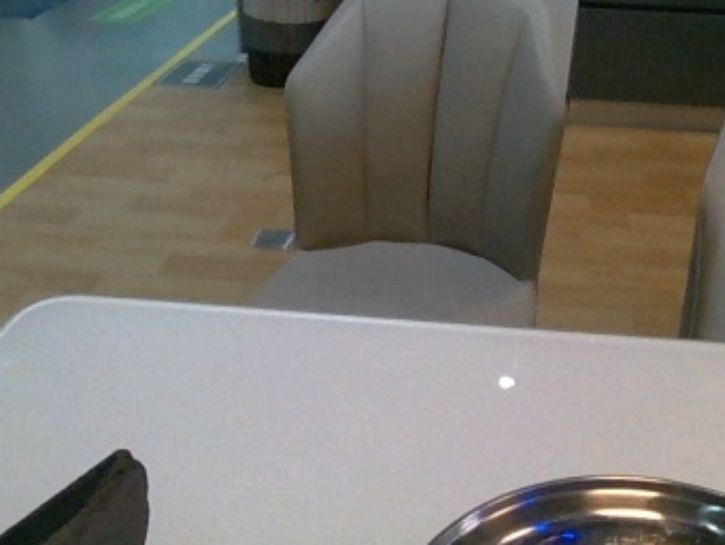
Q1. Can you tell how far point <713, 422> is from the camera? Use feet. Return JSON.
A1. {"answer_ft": 2.2}

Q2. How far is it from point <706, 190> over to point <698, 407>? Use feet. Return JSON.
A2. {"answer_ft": 1.6}

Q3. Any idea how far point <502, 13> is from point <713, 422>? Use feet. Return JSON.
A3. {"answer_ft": 2.8}

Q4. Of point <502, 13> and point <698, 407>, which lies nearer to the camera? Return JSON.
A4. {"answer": "point <698, 407>"}

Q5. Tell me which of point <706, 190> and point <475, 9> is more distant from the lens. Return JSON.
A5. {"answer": "point <475, 9>"}

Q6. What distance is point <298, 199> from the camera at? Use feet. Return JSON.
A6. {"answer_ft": 5.0}

